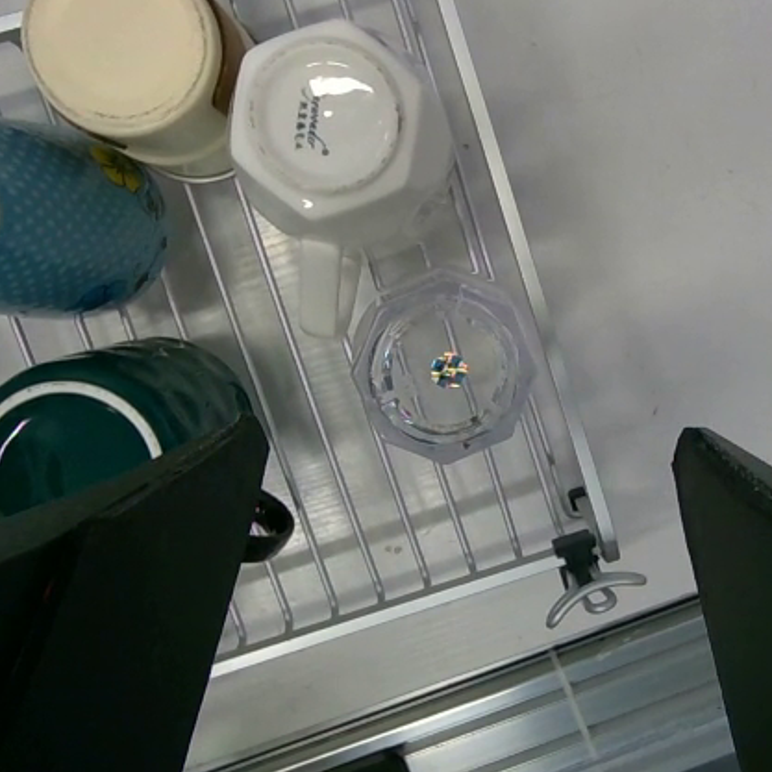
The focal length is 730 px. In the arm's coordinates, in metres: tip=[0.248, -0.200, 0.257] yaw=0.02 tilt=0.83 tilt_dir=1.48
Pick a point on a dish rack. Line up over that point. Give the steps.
Dish rack: at (461, 517)
Where the gripper would land: (444, 382)
Offset right in the image ≈ 0.015 m
Offset up in the image ≈ -0.089 m
Image right, in the arm's axes = (cos(yaw), sin(yaw)) = (cos(0.02), sin(0.02)) = (1.000, 0.020)
Image up, in the arm's axes = (-sin(yaw), cos(yaw)) = (-0.020, 1.000)
Move = offset right × image right + offset up × image up = 0.015 × (1.000, 0.020) + (-0.089) × (-0.020, 1.000) = (0.017, -0.089) m
Target = tip + move = (0.248, -0.200) + (0.017, -0.089) = (0.265, -0.289) m
Length of the move = √(0.017² + (-0.089)²) = 0.091 m
Lined up before moving (within 0.02 m)? 0.091 ≥ 0.02, so no
